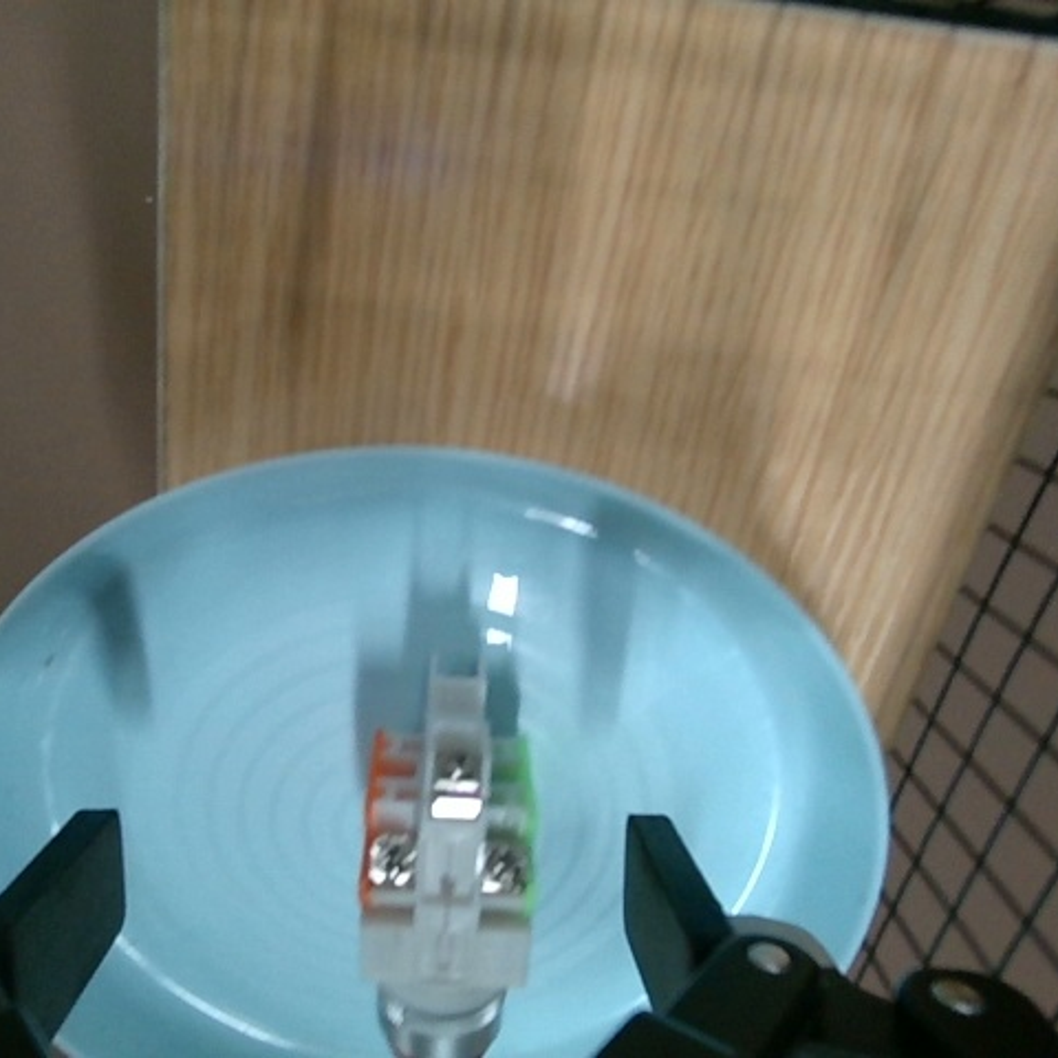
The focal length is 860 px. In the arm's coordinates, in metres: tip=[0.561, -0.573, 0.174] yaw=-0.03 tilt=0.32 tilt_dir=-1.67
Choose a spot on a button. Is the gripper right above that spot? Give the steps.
Button: pixel (444, 851)
Where the gripper would land: (374, 861)
Gap right in the image ≈ 0.013 m
Gap up in the image ≈ 0.017 m
Image right, in the arm's axes = (cos(yaw), sin(yaw)) = (cos(-0.03), sin(-0.03)) = (1.000, -0.030)
Image up, in the arm's axes = (-sin(yaw), cos(yaw)) = (0.030, 1.000)
Move = gap right · image right + gap up · image up = 0.013 · (1.000, -0.030) + 0.017 · (0.030, 1.000) = (0.014, 0.017) m
Target = tip + move = (0.561, -0.573) + (0.014, 0.017) = (0.575, -0.556) m
Distance to move = √(0.014² + 0.017²) = 0.022 m
Lined up (within 0.02 m)? 0.022 ≥ 0.02, so no
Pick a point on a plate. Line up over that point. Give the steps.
Plate: pixel (49, 642)
Where the gripper would land: (374, 861)
Gap right in the image ≈ -0.056 m
Gap up in the image ≈ 0.046 m
Image right, in the arm's axes = (cos(yaw), sin(yaw)) = (cos(-0.03), sin(-0.03)) = (1.000, -0.030)
Image up, in the arm's axes = (-sin(yaw), cos(yaw)) = (0.030, 1.000)
Move = gap right · image right + gap up · image up = -0.056 · (1.000, -0.030) + 0.046 · (0.030, 1.000) = (-0.055, 0.048) m
Target = tip + move = (0.561, -0.573) + (-0.055, 0.048) = (0.506, -0.525) m
Distance to move = √((-0.055)² + 0.048²) = 0.073 m
Already lined up (within 0.02 m)? 0.073 ≥ 0.02, so no
